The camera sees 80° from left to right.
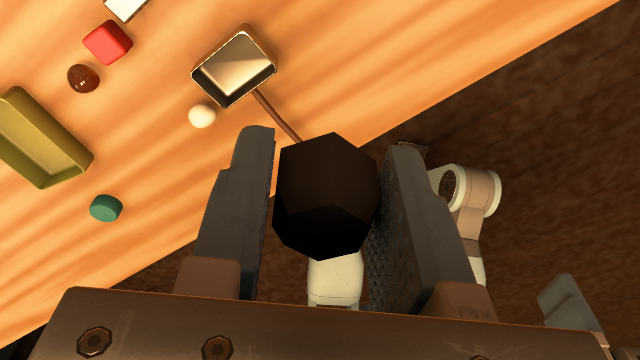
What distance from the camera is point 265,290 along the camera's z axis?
2.161m

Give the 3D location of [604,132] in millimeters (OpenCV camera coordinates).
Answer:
(1062, -177, 1433)

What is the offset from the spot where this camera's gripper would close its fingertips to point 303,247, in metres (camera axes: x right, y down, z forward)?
(-0.006, 0.020, -0.017)

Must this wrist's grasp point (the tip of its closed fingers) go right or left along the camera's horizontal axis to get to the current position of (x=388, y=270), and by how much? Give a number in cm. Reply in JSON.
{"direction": "right", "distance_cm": 1.8}

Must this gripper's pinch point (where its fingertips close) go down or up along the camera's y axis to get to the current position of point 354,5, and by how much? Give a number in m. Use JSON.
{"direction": "up", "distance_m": 0.189}

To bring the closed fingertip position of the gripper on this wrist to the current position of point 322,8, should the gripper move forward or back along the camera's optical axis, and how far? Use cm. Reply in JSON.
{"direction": "forward", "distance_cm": 28.6}

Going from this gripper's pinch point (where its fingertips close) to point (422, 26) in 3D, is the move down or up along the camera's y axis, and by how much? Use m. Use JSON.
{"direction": "up", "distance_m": 0.172}

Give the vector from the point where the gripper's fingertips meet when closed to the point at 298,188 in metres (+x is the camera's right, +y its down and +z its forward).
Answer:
(-0.007, 0.002, -0.024)

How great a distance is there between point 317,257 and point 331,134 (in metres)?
0.038

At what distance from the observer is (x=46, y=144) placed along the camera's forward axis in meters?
0.538

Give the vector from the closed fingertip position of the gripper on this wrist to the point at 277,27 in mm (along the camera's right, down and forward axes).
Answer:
(-49, -171, 300)

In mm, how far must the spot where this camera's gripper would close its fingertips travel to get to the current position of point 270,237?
1756

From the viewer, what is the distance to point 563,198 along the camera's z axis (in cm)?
166.6

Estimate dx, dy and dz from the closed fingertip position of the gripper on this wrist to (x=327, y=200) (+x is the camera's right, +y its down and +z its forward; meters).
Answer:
(0.001, 0.006, -0.029)

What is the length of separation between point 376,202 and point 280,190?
2.8 cm

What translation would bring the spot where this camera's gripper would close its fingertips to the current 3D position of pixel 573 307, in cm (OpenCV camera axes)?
(19.0, 9.6, 15.8)

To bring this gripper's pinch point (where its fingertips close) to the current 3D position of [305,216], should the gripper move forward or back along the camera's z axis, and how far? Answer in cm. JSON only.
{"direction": "back", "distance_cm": 2.6}

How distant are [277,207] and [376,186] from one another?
3.0 centimetres

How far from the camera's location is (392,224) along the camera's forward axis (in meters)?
0.106

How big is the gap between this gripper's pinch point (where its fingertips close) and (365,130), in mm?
403
